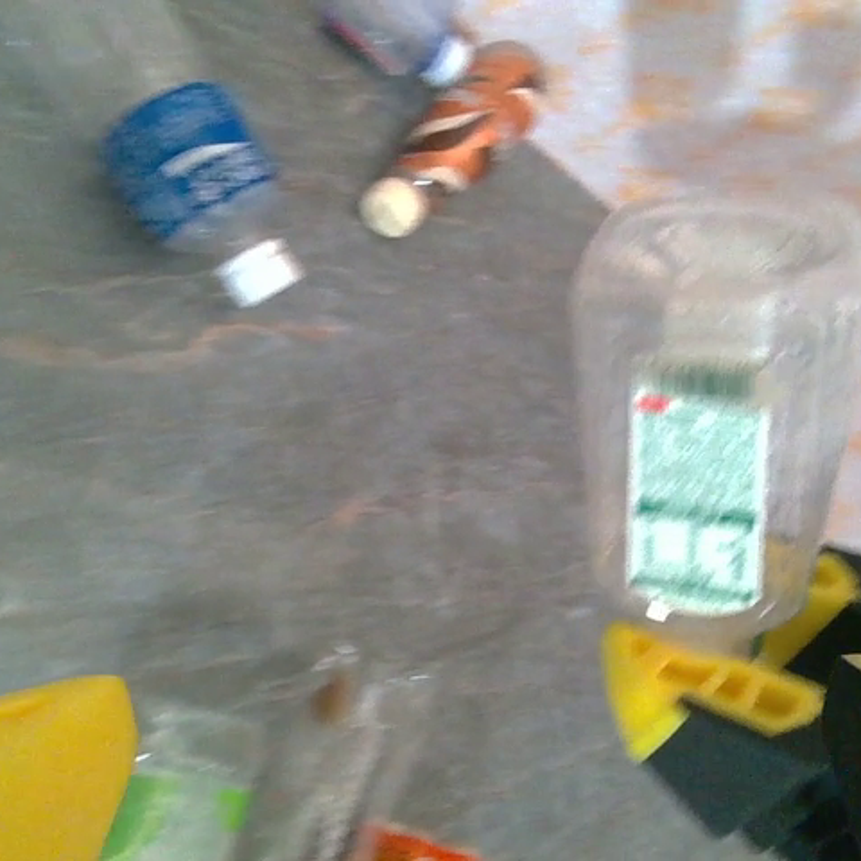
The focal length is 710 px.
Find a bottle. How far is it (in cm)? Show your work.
Location: (720, 309)
Opposite edges: (582, 422), (847, 422)
Span in pixels = 847 - 582 = 265 px
Physical span ≈ 5.7 cm
Distance = focal length × physical span / span in pixels = 710 × 5.7 / 265 = 15.3 cm
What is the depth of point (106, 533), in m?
0.29
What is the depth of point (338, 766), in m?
0.34
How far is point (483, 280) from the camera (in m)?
0.50
